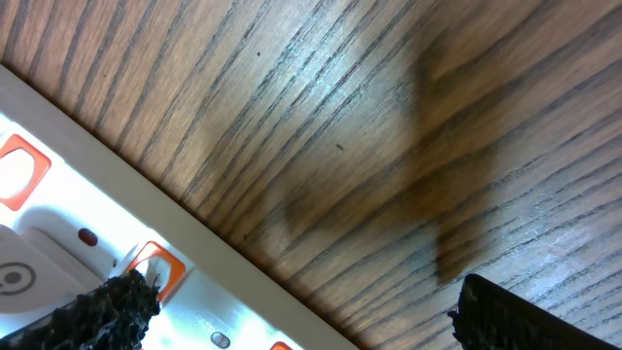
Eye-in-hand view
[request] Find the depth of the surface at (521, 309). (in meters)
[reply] 0.070 metres
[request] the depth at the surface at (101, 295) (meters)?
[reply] 0.073 metres
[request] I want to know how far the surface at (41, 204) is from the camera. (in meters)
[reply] 0.099 metres
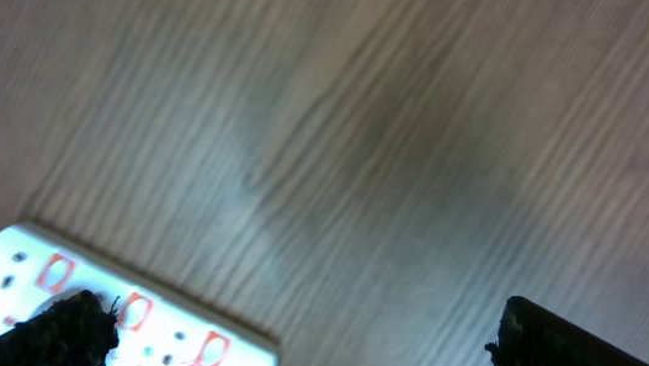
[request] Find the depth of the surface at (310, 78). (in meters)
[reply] 0.257 metres
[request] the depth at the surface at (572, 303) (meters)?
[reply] 0.283 metres
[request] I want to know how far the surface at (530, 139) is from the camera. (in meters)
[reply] 0.269 metres
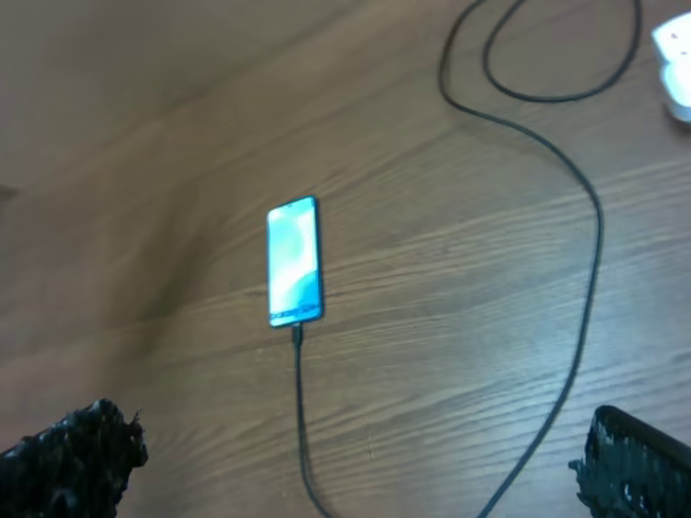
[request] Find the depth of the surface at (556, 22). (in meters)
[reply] 0.493 metres
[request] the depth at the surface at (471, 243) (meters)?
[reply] 0.473 metres
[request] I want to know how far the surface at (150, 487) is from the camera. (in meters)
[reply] 0.604 metres
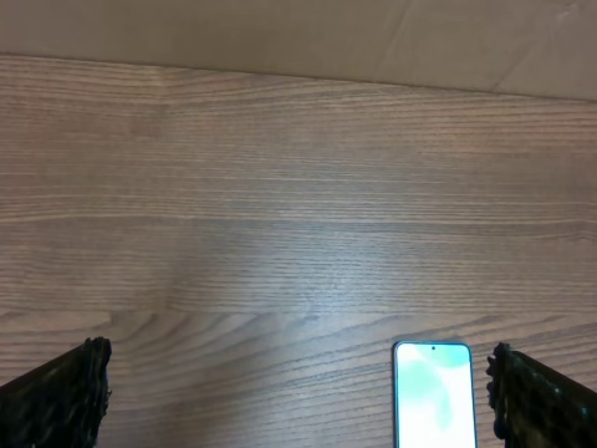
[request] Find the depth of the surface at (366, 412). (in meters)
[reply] 0.367 metres
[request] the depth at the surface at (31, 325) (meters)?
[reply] 0.353 metres
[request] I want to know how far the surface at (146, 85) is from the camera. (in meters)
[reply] 0.423 metres
